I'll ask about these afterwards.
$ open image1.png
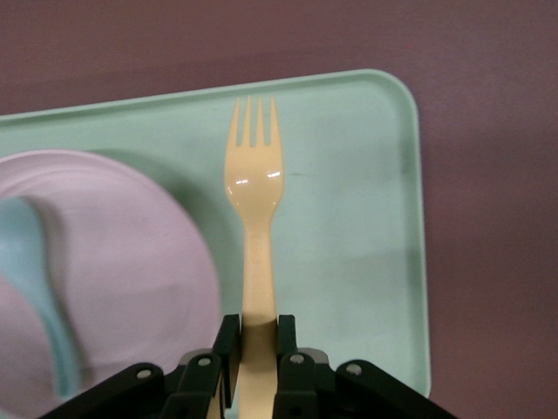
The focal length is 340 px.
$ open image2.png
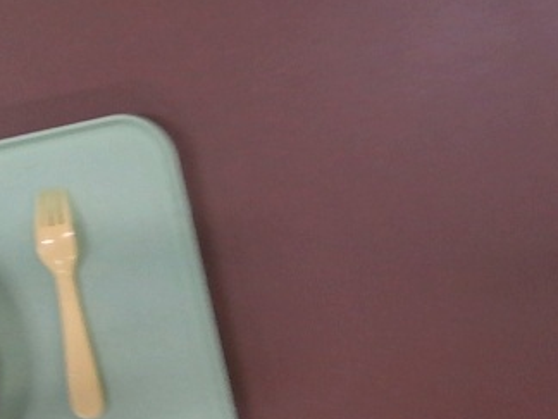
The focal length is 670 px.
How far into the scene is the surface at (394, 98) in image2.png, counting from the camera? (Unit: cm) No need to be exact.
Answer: 42 cm
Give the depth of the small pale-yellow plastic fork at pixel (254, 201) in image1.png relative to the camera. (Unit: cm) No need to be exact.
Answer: 17 cm
